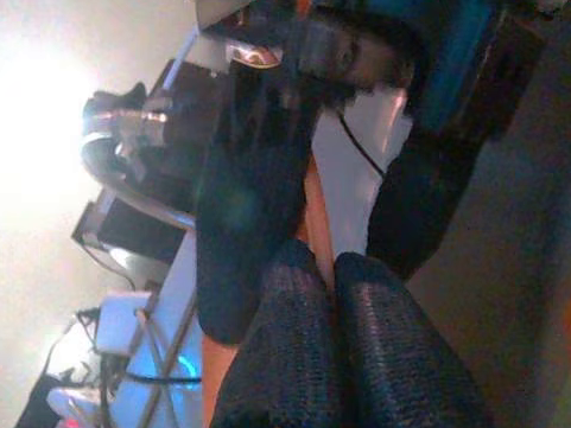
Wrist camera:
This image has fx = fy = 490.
The camera's distance to the spot at x=113, y=140 comes out to 38.1 centimetres.
The range from the camera to the spot at x=381, y=324 is 6.7 centimetres.
Weighing the spot at x=430, y=202 against the spot at x=401, y=305 for camera distance, the nearer is the spot at x=401, y=305.
Measured from the camera, the closer of the spot at x=355, y=346 and the spot at x=338, y=260 is the spot at x=355, y=346.
